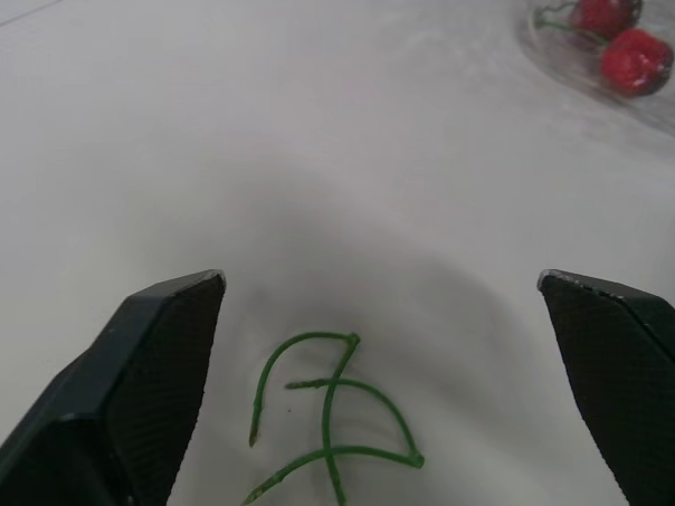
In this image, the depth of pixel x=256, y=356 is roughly 125 mm.
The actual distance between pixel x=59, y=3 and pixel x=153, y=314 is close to 191 mm.
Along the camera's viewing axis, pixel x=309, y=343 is 130 mm out.
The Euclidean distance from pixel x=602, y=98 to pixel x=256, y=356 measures 206 mm.
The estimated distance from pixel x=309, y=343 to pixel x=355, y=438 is 29 mm.
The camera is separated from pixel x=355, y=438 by 119 mm.
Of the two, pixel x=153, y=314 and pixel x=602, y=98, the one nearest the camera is pixel x=153, y=314.
